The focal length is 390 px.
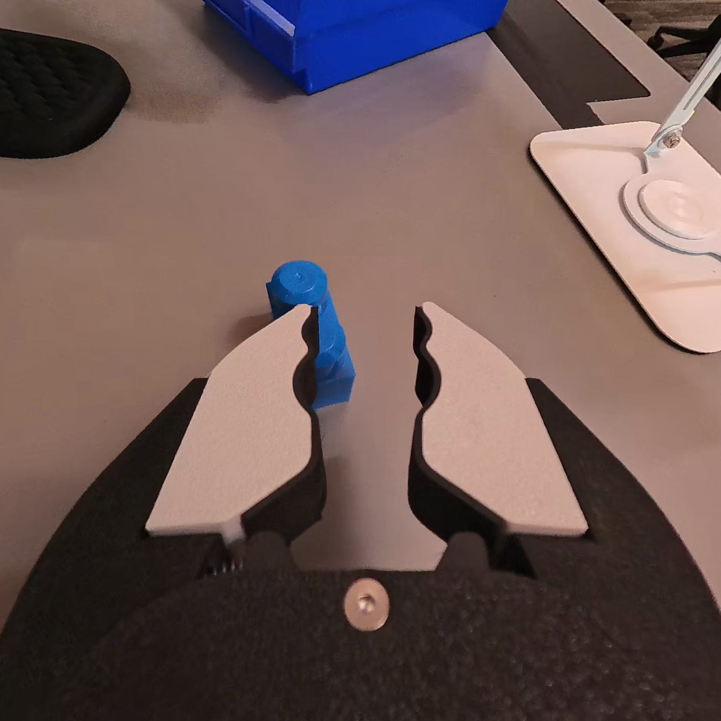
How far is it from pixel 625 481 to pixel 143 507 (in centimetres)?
8.4

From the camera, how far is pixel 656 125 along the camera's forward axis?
35.4cm

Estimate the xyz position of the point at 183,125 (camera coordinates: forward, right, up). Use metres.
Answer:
(0.298, -0.142, 0.191)

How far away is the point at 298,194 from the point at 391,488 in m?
0.21

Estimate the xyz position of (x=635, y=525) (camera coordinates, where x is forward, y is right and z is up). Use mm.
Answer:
(64, 45, -26)

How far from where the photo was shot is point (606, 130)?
0.34m

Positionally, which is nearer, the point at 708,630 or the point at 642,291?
the point at 708,630

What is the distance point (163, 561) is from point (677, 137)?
44.6cm

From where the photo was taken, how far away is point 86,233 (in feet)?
0.81

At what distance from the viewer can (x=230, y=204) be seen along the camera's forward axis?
270 mm

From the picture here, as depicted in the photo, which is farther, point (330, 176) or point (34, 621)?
point (330, 176)

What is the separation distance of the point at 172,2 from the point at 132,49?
0.09 meters

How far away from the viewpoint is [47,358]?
21.3 cm

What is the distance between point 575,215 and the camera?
0.29m

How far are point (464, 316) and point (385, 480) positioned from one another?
4.56 inches

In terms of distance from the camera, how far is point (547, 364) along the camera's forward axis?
0.24 meters

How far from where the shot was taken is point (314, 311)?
12.0 centimetres

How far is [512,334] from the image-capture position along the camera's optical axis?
0.25 metres

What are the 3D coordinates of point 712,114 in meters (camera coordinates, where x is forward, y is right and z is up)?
(0.380, 0.370, 0.261)

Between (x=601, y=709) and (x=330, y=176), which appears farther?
(x=330, y=176)

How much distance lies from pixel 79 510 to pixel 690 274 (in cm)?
37.0
